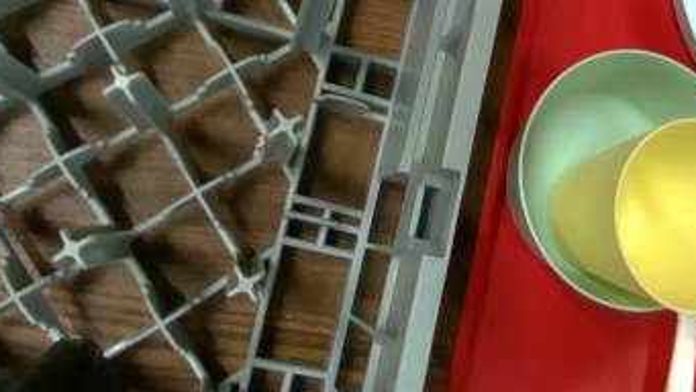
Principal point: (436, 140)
hey, could you tell me where the yellow cup is compared to the gripper's fingertips? i'd like x, y, z in cm, with the camera's axes being x right, y down, z forward.
(11.3, -0.4, 22.4)
